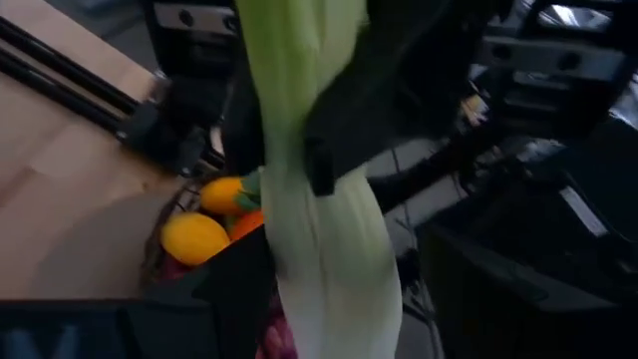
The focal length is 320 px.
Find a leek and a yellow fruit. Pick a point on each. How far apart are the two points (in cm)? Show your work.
Leek: pixel (337, 277), depth ~ 9.3 cm
Yellow fruit: pixel (195, 239), depth ~ 35.3 cm
Gap across the image ~ 14.6 cm
Depth gap = 35.3 - 9.3 = 26.0 cm
Distance = sqrt(gap across the image**2 + depth gap**2) = sqrt(14.6**2 + 26.0**2) = 29.8 cm
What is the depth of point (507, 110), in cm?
13.0
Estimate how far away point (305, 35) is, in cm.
6.4
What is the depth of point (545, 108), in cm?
12.4
